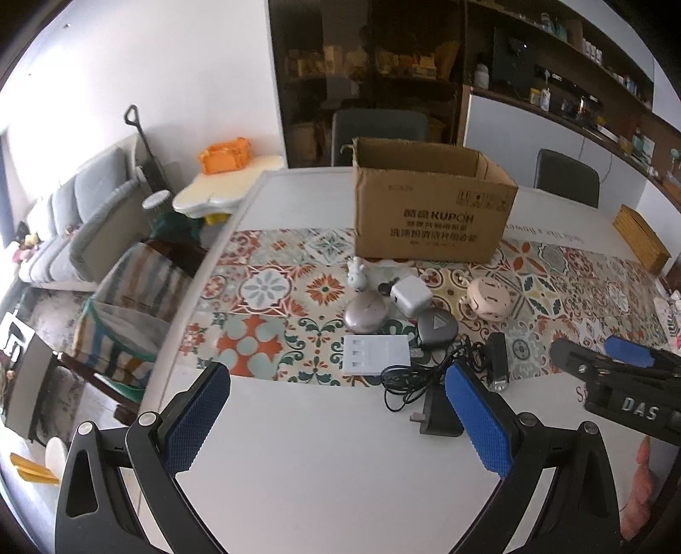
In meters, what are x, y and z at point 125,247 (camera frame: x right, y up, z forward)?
(-1.506, 0.301, 1.390)

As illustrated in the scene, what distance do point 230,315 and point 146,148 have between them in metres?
1.701

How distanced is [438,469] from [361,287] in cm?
24.8

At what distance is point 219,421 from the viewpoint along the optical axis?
0.249 meters

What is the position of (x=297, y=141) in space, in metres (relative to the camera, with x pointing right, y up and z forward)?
(-0.203, 0.750, 1.167)

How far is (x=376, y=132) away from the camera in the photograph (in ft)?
2.732

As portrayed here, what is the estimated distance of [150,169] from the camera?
124.9 cm

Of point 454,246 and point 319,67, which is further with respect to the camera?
point 319,67

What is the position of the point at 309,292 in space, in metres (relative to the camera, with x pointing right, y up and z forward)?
(-0.040, -0.003, 0.369)

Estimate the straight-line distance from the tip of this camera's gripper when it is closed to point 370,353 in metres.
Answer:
0.161

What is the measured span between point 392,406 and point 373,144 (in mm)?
395

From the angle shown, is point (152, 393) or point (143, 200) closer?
point (152, 393)

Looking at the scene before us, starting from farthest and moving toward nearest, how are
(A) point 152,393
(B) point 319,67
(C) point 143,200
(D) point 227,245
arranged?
(C) point 143,200
(B) point 319,67
(D) point 227,245
(A) point 152,393

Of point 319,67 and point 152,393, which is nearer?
point 152,393

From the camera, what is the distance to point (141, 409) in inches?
9.66

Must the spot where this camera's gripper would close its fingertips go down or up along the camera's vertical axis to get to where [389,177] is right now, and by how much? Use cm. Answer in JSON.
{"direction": "up", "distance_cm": 17.2}

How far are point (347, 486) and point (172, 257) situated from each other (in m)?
0.484

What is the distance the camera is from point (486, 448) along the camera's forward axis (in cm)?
6.6

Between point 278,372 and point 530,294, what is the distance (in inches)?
15.67

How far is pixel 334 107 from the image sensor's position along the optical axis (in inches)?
40.71

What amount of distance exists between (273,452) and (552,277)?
52.3cm

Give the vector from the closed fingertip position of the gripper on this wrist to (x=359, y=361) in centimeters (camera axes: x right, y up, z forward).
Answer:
(2.4, -4.3, 14.7)

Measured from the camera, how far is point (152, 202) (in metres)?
1.134

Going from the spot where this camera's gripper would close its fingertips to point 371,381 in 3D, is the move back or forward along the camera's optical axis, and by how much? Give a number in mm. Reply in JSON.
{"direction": "forward", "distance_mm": 147}

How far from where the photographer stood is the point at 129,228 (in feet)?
4.531

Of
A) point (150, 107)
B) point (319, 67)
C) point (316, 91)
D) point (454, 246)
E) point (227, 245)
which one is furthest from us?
point (150, 107)

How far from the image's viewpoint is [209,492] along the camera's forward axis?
0.191 metres
